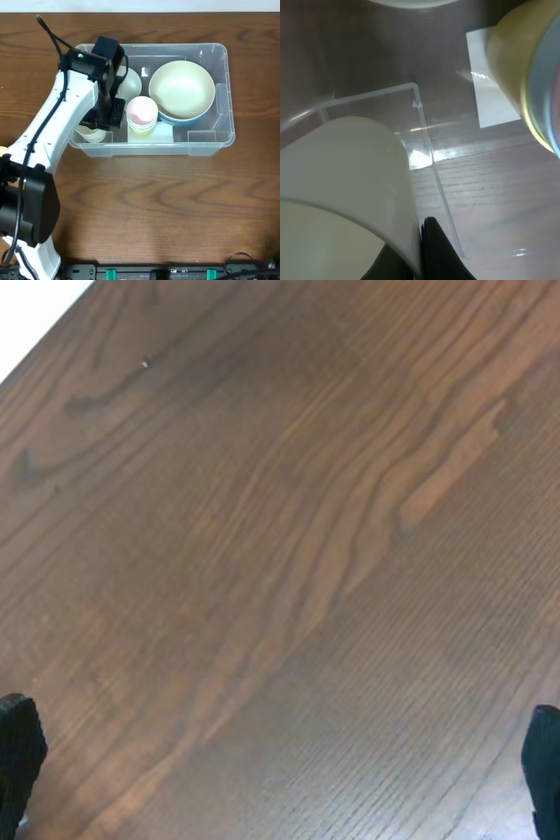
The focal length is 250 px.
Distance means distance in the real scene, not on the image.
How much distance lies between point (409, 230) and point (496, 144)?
15.1cm

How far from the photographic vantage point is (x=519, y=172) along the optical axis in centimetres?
22.4

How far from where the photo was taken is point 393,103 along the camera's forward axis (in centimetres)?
19.4

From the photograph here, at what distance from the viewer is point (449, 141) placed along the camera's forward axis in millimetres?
209

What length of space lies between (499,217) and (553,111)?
188mm

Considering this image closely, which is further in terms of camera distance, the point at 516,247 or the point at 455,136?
the point at 516,247

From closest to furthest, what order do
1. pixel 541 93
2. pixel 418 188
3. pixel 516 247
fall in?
pixel 541 93 → pixel 418 188 → pixel 516 247

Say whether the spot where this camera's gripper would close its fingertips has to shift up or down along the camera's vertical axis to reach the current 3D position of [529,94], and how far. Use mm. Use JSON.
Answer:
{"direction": "up", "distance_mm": 51}

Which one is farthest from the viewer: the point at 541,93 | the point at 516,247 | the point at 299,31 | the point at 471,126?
the point at 516,247

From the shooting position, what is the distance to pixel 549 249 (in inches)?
10.52

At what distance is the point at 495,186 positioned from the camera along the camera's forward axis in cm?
23.0

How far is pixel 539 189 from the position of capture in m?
0.233

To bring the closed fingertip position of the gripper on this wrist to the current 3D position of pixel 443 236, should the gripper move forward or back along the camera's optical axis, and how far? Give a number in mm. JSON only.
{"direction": "back", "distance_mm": 19}

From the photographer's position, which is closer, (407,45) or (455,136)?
(407,45)

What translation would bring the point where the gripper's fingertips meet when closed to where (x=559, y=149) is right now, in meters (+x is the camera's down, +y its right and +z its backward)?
(-0.031, 0.053, 0.006)

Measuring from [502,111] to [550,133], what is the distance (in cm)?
11.3

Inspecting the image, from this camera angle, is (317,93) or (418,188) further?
(418,188)

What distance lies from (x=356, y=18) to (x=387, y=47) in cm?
2.8

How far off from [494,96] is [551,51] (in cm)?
11.1

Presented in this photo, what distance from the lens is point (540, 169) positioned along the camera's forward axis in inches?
8.82

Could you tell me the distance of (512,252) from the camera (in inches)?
10.51

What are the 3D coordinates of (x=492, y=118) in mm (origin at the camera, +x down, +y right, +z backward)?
(-17, 57, -200)

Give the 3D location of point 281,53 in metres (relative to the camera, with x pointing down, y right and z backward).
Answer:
(-0.063, -0.100, -0.178)

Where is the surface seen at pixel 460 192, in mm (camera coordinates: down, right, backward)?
(48, 37, -232)

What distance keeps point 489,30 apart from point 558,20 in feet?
0.321

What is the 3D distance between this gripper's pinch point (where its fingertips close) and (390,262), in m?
0.034

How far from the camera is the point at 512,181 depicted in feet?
0.749
